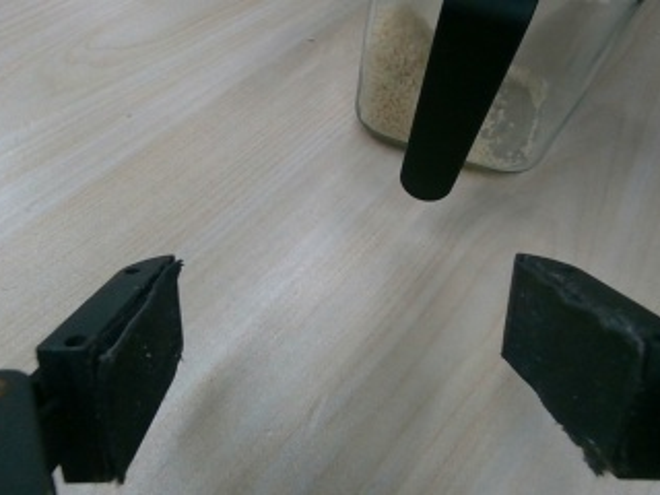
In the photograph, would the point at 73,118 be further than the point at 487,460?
Yes

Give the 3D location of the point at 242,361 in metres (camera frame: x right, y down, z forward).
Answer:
(-0.024, 0.032, 0.122)

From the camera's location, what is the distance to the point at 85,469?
2.47 inches

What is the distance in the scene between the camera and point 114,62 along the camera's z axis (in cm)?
19.1

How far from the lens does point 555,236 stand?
0.505ft

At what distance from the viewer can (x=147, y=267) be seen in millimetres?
85

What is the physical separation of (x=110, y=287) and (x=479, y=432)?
9.6 centimetres

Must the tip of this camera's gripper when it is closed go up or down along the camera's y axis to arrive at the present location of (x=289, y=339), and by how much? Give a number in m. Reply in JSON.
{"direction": "down", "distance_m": 0.019}

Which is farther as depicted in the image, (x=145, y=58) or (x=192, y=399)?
(x=145, y=58)

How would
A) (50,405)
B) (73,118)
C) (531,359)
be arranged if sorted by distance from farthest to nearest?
(73,118)
(531,359)
(50,405)

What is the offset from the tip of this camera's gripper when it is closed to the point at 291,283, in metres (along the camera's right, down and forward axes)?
(-0.016, 0.004, 0.023)

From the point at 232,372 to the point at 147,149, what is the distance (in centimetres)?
9.2

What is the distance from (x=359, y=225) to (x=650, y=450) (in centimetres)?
9.9

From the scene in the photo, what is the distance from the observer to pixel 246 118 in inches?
6.93

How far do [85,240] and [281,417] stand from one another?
0.084 metres

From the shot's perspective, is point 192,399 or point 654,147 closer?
point 192,399

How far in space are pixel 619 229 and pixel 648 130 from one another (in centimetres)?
6.0

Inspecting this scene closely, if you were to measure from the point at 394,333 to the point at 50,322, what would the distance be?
9.9 centimetres

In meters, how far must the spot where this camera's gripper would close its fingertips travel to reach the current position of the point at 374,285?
0.026

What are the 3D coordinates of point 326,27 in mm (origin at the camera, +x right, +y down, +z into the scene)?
(-2, -106, 215)

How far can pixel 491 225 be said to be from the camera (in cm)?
15.5

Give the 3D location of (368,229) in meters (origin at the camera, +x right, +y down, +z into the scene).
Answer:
(0.012, -0.006, 0.150)

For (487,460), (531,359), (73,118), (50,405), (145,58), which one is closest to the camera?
(50,405)

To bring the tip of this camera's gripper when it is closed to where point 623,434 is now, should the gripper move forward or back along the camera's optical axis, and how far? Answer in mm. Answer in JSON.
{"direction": "back", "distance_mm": 47}

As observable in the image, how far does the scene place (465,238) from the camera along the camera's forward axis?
0.151 meters

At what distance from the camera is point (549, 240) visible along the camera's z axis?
153 millimetres

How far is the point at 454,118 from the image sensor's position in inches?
4.41
